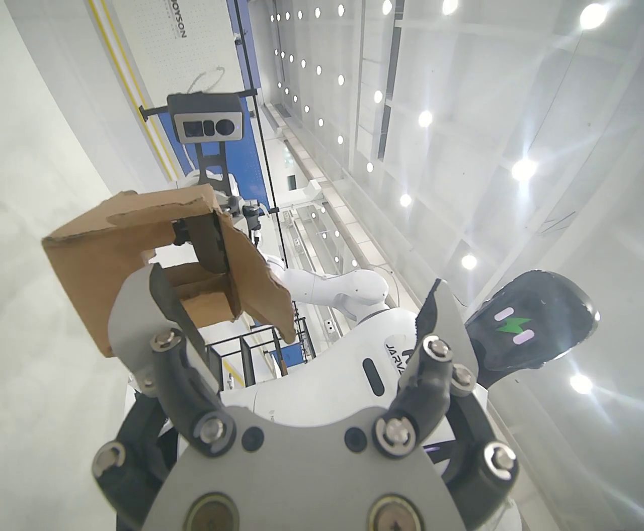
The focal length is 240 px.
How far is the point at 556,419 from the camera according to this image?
3116 mm

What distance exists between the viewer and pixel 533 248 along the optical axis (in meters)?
3.203

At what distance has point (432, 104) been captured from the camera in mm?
3718

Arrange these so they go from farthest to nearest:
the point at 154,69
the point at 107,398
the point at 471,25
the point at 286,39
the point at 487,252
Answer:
1. the point at 286,39
2. the point at 487,252
3. the point at 471,25
4. the point at 154,69
5. the point at 107,398

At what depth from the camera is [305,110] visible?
22.023 ft

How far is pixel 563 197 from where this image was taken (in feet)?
8.919

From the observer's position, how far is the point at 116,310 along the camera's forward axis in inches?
3.26

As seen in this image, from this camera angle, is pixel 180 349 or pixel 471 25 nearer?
pixel 180 349

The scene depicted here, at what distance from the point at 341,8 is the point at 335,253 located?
5220 millimetres

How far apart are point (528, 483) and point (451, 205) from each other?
486.1cm

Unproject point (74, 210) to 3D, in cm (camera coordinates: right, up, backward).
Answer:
(-40.3, 10.3, -39.2)

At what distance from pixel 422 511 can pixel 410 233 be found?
5.506 meters

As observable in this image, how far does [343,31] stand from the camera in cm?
462.5

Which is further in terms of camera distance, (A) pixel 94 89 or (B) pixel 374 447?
(A) pixel 94 89

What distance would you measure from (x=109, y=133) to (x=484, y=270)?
5104 millimetres

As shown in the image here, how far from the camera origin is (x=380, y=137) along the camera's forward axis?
194.06 inches

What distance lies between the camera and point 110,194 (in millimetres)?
516

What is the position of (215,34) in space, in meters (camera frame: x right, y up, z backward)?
(-0.831, 2.122, -2.032)

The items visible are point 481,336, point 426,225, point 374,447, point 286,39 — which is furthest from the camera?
point 286,39

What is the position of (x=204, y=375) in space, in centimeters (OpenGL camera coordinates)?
(-3.3, -3.4, -7.6)

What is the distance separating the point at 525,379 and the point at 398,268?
9.853 ft

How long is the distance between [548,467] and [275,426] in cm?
590.0

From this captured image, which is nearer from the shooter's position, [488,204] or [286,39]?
[488,204]
